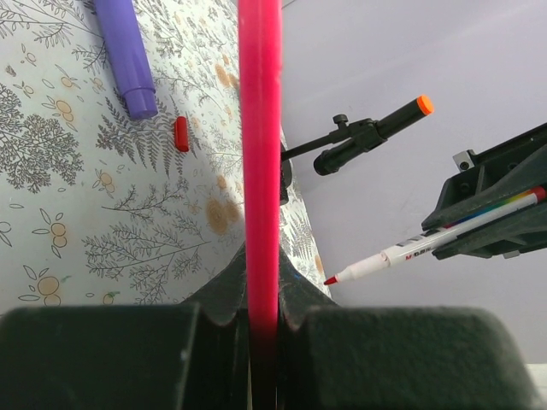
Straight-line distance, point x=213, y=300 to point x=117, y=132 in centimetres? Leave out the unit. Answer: 25
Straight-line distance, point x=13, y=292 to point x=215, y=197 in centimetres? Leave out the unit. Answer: 24
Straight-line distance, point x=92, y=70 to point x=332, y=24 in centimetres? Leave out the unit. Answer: 65
